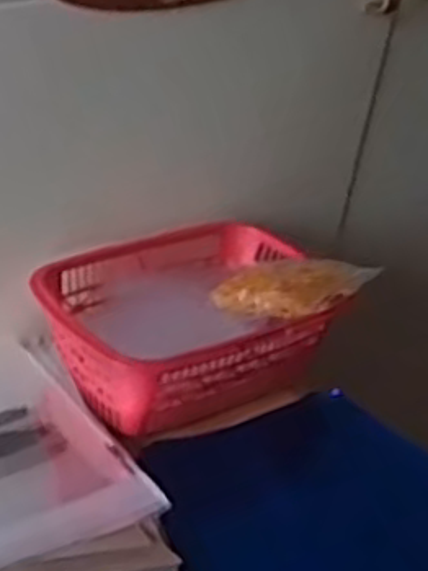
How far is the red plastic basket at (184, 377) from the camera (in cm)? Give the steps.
Edges: (79, 391), (340, 304)
Physical size ≈ 20.0 cm
Apparent size = √((340 − 79)² + (391 − 304)²) = 275 px
Focal length ≈ 1030 px
Depth = focal length × physical size / apparent size = 1030 × 20.0 / 275 = 74.9 cm
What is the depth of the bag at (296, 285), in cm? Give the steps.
Edges: (215, 286), (375, 277)
Physical size ≈ 11.3 cm
Apparent size = √((375 − 215)² + (286 − 277)²) = 160 px
Depth = focal length × physical size / apparent size = 1030 × 11.3 / 160 = 72.7 cm
